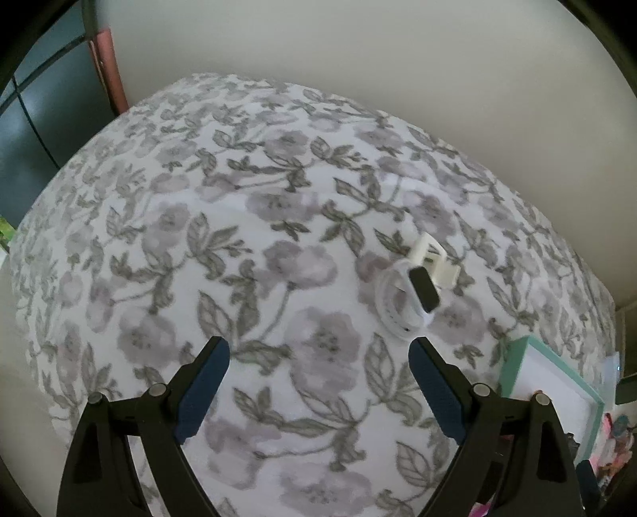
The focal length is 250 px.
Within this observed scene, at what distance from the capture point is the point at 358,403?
17.5cm

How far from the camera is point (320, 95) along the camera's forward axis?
37.6cm

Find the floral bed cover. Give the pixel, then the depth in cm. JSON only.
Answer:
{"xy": [278, 238], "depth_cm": 23.3}

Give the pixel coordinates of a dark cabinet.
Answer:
(40,119)

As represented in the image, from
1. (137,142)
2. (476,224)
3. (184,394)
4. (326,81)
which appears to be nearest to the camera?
(184,394)

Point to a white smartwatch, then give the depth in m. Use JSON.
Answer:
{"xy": [414, 294], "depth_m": 0.167}

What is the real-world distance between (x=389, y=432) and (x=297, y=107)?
1.527ft

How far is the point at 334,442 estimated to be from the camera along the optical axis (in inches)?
6.32

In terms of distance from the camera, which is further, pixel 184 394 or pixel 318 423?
pixel 318 423

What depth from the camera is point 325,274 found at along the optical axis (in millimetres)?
221

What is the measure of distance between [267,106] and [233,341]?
0.384 metres

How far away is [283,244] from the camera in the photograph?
0.231 m

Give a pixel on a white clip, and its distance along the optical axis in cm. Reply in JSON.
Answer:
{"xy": [432, 259], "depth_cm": 20.9}

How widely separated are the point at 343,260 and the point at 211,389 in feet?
0.554

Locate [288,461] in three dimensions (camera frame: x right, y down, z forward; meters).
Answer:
(-0.023, 0.149, 0.151)

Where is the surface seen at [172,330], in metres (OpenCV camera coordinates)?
(-0.130, 0.051, 0.188)

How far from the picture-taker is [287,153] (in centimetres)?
29.0

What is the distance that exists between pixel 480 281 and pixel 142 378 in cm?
35.3

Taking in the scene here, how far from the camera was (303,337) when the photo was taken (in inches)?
7.72

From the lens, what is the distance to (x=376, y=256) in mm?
232

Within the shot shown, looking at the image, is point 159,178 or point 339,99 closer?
point 159,178
